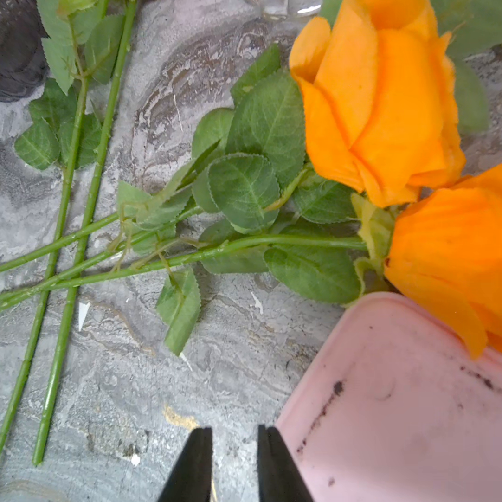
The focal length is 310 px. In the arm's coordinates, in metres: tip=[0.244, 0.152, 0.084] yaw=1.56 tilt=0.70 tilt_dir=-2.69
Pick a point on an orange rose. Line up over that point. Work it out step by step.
Orange rose: at (501, 254)
Spot straight below the gripper: (289, 389)
Gap right in the picture ≈ 0.076 m
Gap up in the picture ≈ 0.054 m
Picture right, in the arm's axes = (cos(yaw), sin(yaw)) = (cos(1.56), sin(1.56)) = (0.011, 1.000)
Picture up, in the arm's axes = (-sin(yaw), cos(yaw)) = (-1.000, 0.011)
Move = gap right · picture right + gap up · picture up = 0.076 · (0.011, 1.000) + 0.054 · (-1.000, 0.011) = (-0.053, 0.077) m
Goal = tip + move = (0.244, 0.152) + (-0.053, 0.077) = (0.191, 0.229) m
Distance to move = √((-0.053)² + 0.077²) = 0.093 m
Already lined up (within 0.02 m)? 0.093 ≥ 0.02, so no
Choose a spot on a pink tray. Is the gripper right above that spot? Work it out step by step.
Pink tray: at (442, 452)
Spot straight below the gripper: (289, 389)
Gap right in the picture ≈ 0.063 m
Gap up in the picture ≈ -0.009 m
Picture right, in the arm's axes = (cos(yaw), sin(yaw)) = (cos(1.56), sin(1.56)) = (0.011, 1.000)
Picture up, in the arm's axes = (-sin(yaw), cos(yaw)) = (-1.000, 0.011)
Move = gap right · picture right + gap up · picture up = 0.063 · (0.011, 1.000) + (-0.009) · (-1.000, 0.011) = (0.010, 0.063) m
Goal = tip + move = (0.244, 0.152) + (0.010, 0.063) = (0.254, 0.215) m
Distance to move = √(0.010² + 0.063²) = 0.064 m
Lined up (within 0.02 m)? 0.064 ≥ 0.02, so no
